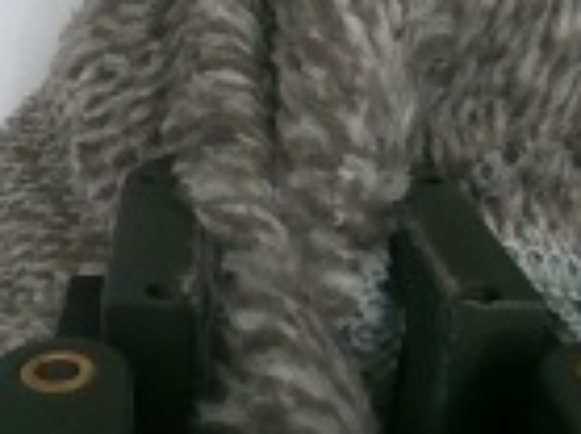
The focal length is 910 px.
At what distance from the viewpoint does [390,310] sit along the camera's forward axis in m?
0.085

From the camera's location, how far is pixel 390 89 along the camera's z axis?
0.088 meters

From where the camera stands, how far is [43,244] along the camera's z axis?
0.316 ft

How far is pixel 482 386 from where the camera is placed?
0.076 meters

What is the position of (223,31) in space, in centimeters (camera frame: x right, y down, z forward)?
(-0.7, -1.9, 9.1)

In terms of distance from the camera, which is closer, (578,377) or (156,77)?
(578,377)

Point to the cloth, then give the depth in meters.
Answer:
[403,43], 0.089 meters

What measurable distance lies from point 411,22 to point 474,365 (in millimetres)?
35

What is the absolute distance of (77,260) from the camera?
0.309 feet

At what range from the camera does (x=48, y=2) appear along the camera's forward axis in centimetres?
18.9

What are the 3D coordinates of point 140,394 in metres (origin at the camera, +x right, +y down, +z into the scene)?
(-0.012, 0.014, 0.074)

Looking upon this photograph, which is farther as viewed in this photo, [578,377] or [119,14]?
[119,14]

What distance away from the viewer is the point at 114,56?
0.094m

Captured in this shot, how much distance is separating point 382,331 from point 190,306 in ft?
0.066

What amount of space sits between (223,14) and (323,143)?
0.018 m

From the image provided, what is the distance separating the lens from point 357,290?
3.30 inches
